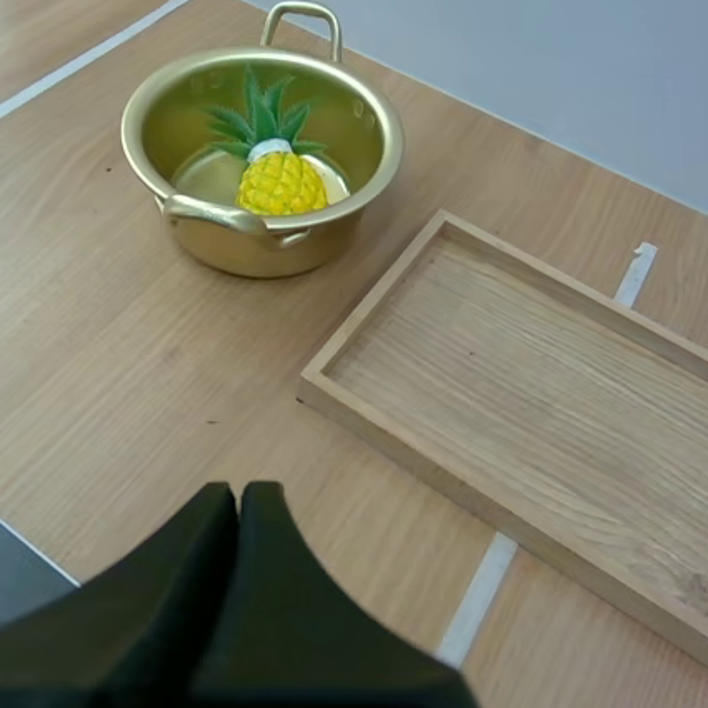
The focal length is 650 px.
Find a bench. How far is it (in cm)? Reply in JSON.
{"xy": [27, 345], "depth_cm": 36.3}
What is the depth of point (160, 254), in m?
0.409
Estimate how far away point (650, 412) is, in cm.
36.3
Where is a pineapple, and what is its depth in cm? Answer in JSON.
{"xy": [284, 182], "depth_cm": 37.5}
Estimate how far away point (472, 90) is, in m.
0.517
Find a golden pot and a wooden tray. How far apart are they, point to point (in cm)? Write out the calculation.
Golden pot: pixel (260, 250), depth ~ 36.3 cm
Wooden tray: pixel (350, 365), depth ~ 36.4 cm
Gap in the image plane ~ 8.2 cm
Depth gap = 36.4 - 36.3 = 0.1 cm
Distance = sqrt(gap in the image plane**2 + depth gap**2) = sqrt(8.2**2 + 0.1**2) = 8.2 cm
